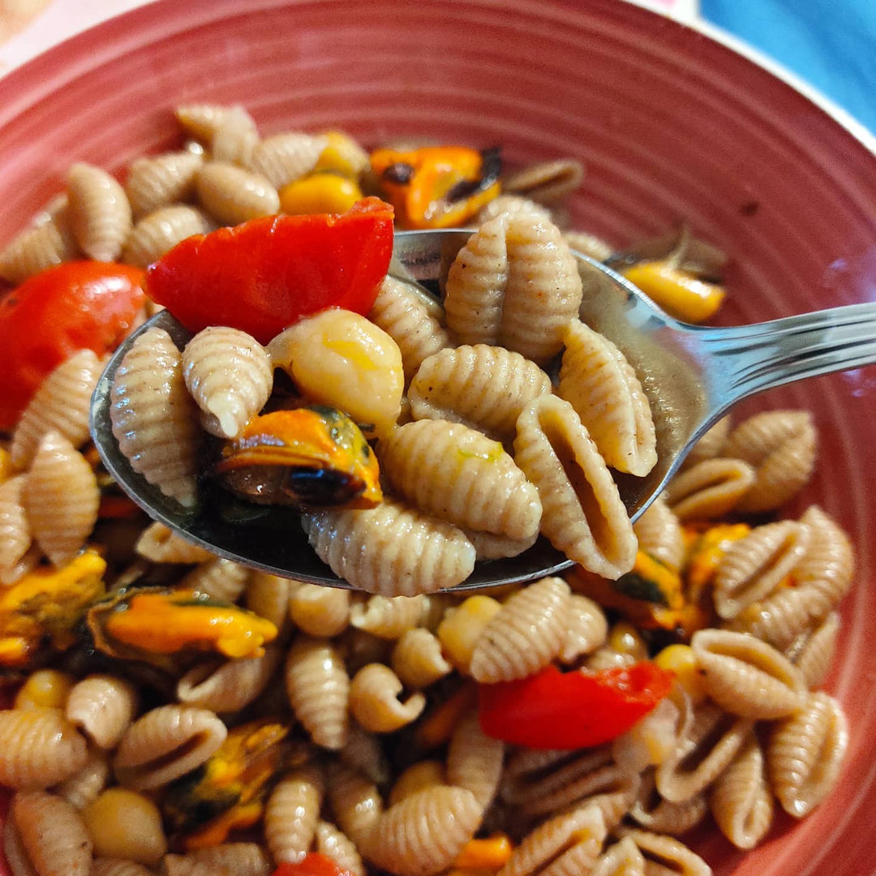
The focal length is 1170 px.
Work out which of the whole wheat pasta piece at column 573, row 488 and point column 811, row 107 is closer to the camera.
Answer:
the whole wheat pasta piece at column 573, row 488
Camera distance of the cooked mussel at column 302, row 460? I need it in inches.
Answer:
around 4.5 in
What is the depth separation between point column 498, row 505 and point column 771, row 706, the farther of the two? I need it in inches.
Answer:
around 1.1 in
